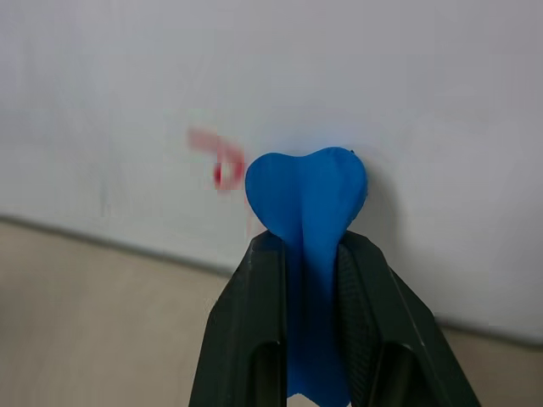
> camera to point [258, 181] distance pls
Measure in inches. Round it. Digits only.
4
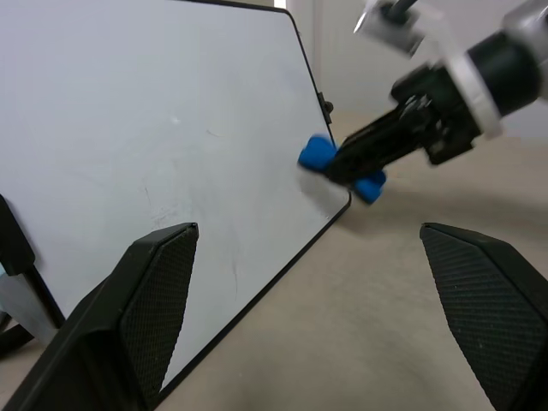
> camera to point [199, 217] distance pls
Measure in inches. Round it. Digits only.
7
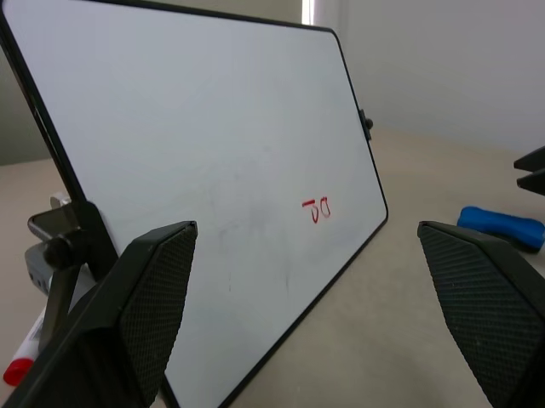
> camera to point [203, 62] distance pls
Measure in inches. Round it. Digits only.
7
